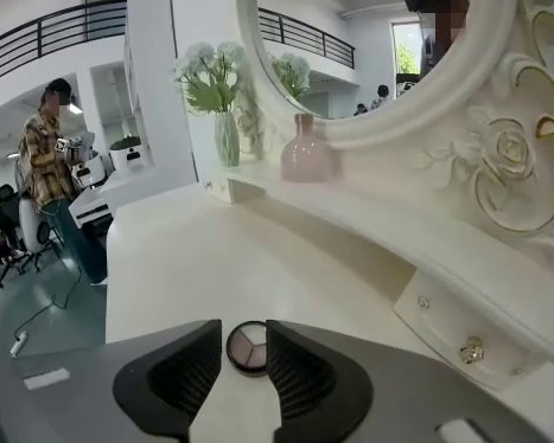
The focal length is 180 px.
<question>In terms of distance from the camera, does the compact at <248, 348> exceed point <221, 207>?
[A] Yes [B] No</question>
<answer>[B] No</answer>
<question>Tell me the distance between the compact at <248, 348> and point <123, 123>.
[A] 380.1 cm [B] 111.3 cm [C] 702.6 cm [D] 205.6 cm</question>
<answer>[A] 380.1 cm</answer>
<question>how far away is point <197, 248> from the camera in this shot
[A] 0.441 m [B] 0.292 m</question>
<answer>[B] 0.292 m</answer>
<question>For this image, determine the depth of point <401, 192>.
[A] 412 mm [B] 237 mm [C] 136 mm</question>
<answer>[B] 237 mm</answer>
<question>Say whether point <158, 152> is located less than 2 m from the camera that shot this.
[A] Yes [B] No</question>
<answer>[A] Yes</answer>
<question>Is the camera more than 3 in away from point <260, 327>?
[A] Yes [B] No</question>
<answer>[A] Yes</answer>
